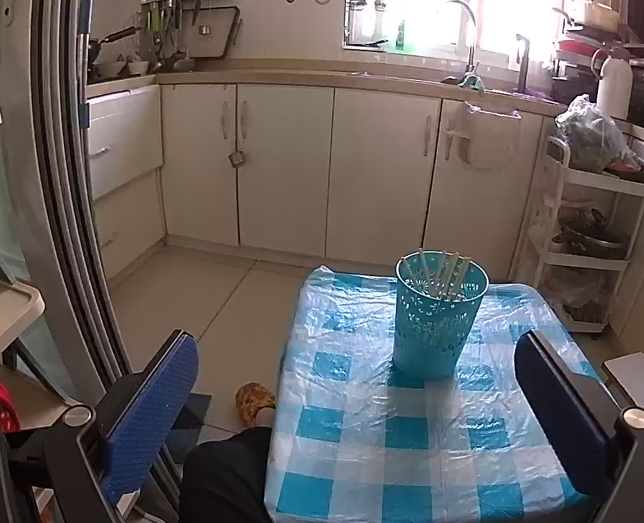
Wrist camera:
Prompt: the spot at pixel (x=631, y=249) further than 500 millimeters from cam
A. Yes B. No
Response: A.

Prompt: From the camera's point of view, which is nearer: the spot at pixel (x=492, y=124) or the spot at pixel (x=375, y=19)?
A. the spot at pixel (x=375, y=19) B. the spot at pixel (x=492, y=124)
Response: B.

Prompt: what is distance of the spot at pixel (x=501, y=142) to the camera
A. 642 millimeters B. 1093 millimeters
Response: B.

